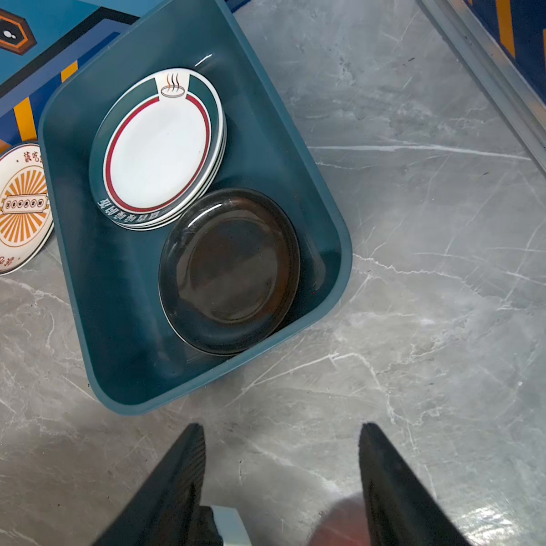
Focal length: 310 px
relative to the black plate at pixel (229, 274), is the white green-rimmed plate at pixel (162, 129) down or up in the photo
Up.
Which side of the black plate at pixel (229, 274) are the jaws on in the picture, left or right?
Right.
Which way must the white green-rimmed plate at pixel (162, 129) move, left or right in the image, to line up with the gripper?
Right.
